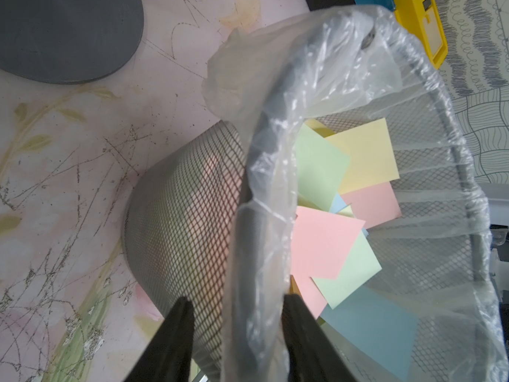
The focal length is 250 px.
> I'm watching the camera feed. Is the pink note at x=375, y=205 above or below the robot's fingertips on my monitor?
above
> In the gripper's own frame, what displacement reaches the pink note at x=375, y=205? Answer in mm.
right 127 mm, down 46 mm, forward 132 mm
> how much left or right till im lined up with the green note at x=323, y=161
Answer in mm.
right 66 mm
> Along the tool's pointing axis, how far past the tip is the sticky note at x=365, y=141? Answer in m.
approximately 0.131 m
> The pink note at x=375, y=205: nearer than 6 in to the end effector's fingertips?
no
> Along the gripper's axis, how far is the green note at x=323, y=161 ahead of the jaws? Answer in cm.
approximately 11.6 cm
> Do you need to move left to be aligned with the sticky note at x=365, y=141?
no
